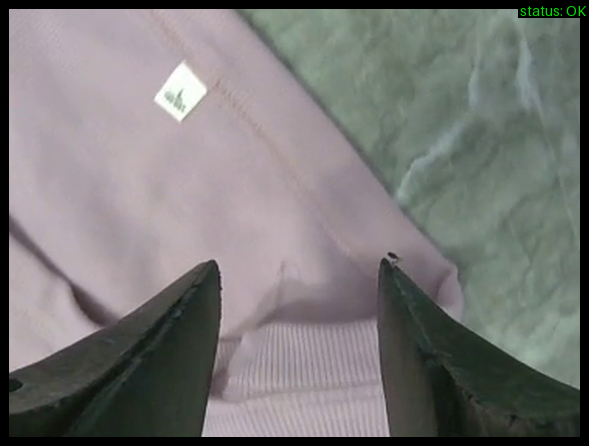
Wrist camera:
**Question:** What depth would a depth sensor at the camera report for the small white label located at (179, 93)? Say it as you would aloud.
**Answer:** two hundred millimetres

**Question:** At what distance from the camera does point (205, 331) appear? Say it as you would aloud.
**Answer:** one hundred thirty-two millimetres

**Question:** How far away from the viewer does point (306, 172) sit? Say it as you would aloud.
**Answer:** two hundred millimetres

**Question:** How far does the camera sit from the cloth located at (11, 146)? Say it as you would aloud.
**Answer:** two hundred thirteen millimetres

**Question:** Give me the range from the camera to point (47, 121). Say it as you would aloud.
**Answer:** two hundred nine millimetres

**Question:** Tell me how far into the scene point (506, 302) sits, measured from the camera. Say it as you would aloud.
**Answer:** two hundred two millimetres

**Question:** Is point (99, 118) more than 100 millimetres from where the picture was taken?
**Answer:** yes

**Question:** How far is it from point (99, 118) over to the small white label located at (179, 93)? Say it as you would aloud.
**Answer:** twenty-nine millimetres

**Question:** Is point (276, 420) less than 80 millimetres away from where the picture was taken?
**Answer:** no

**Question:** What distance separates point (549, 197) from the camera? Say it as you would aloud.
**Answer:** one hundred ninety-one millimetres

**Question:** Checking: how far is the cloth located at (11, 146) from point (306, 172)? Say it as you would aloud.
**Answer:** one hundred three millimetres

